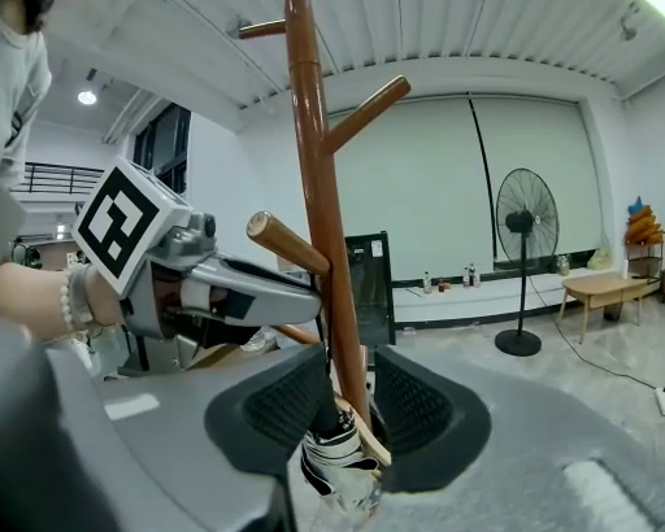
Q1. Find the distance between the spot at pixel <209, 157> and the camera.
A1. 2.40 m.

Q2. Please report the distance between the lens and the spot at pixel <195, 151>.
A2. 2.48 m.

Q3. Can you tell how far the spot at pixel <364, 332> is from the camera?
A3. 1.35 m.

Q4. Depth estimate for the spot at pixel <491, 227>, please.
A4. 1.63 m.

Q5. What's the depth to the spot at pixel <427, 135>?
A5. 1.66 m.

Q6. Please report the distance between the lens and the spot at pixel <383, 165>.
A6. 1.86 m.

